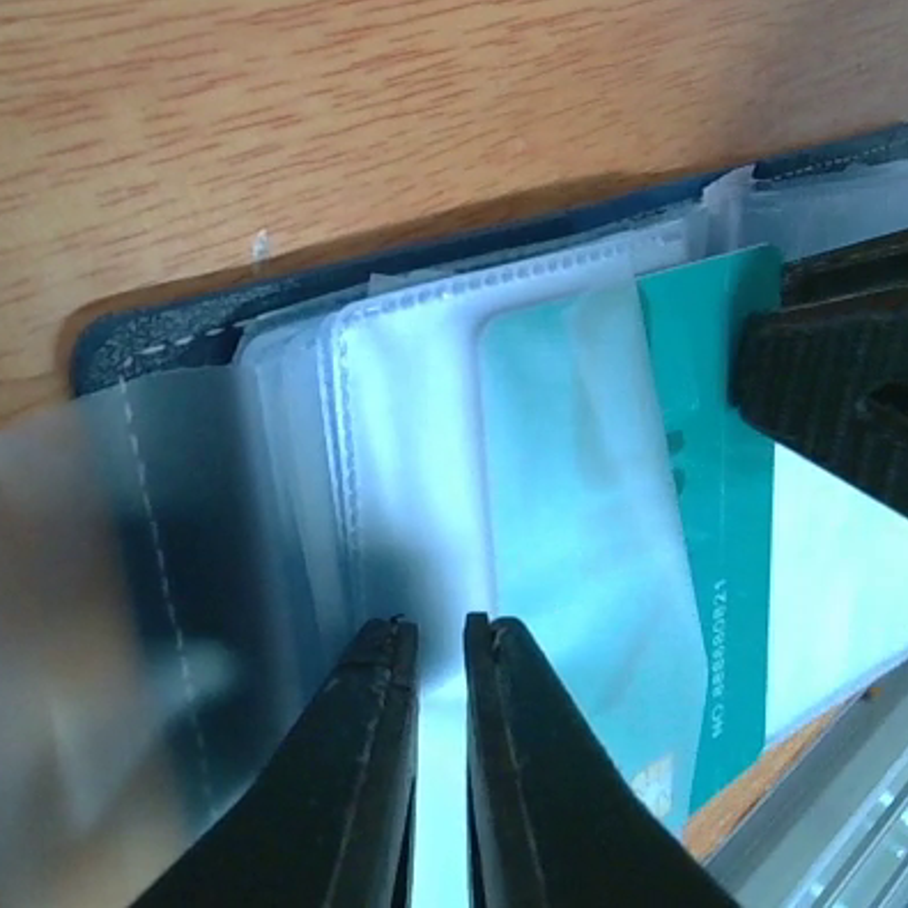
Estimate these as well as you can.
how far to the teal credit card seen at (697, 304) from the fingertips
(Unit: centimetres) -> 5.4
